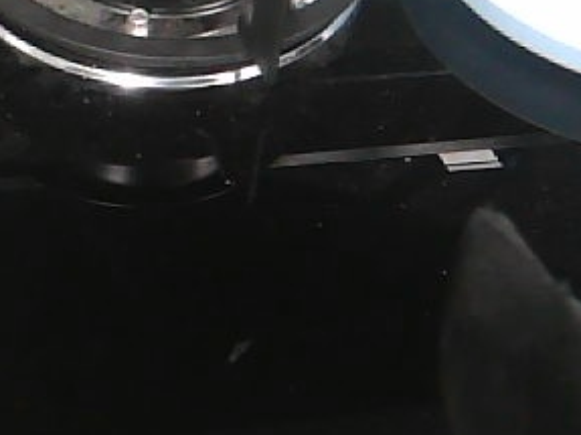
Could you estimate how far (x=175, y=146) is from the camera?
349mm

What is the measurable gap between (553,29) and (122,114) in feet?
0.54

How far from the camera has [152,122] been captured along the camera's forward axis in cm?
35.4

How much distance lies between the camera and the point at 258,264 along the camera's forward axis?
1.069ft

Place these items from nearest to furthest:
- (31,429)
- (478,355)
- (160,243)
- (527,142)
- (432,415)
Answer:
1. (478,355)
2. (31,429)
3. (432,415)
4. (160,243)
5. (527,142)

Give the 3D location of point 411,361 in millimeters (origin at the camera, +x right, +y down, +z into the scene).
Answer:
(36, 43, 314)

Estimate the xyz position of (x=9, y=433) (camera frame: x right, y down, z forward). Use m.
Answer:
(-0.079, 0.060, 0.282)

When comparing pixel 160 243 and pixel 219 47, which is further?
pixel 219 47

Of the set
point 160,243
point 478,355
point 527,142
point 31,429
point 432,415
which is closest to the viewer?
point 478,355

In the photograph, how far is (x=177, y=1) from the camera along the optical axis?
1.216 feet

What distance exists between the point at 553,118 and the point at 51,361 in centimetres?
20.6

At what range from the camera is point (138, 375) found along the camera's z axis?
298 mm

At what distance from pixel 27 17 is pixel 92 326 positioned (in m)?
0.12

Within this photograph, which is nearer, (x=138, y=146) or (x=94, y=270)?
(x=94, y=270)

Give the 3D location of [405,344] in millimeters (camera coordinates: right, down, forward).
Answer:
(35, 38, 317)

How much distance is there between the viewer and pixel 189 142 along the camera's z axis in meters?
0.35

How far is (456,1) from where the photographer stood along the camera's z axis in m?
0.41

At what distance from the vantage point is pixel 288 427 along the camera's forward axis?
295mm

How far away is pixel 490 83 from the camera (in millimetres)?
389

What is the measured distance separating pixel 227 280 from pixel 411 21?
0.15 m

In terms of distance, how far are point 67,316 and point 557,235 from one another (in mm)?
166

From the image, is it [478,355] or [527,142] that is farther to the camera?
[527,142]

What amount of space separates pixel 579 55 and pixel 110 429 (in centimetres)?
21.8
